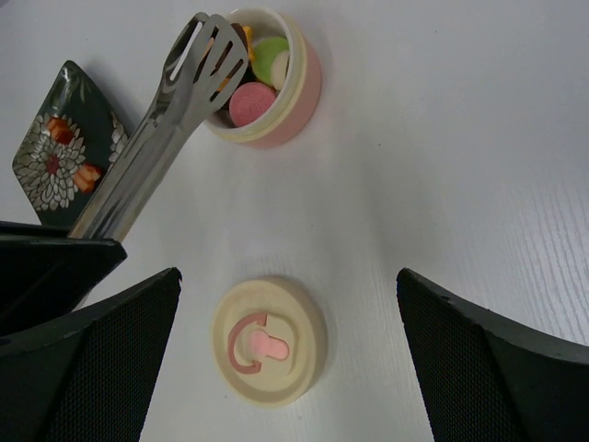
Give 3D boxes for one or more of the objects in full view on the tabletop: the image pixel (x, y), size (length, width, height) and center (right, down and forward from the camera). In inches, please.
- cream round lid: [270, 343]; [4.5, 4.3, 1.1]; [-1.1, 4.3, 12.9] in

